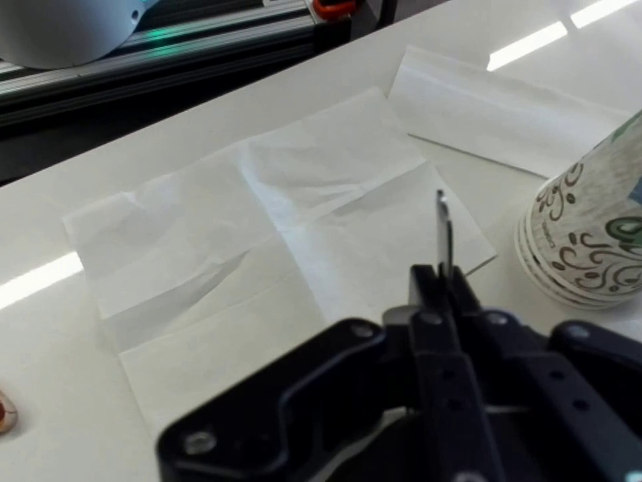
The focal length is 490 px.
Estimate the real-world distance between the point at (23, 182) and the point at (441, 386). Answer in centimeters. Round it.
33 cm
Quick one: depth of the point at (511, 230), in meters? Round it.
0.33 m
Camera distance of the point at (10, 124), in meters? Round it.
0.45 m
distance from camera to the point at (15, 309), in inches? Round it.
12 in
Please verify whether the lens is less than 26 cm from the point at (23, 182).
no
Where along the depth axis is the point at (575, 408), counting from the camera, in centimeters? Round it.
9 cm
